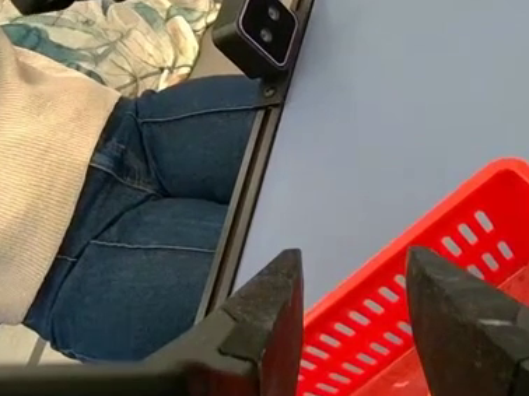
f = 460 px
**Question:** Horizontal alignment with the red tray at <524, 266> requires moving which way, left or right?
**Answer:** right

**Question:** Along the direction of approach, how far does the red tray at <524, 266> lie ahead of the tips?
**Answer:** 0.061 m

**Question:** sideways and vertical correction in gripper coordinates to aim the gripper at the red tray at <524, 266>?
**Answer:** 0.073 m to the right and 0.033 m down

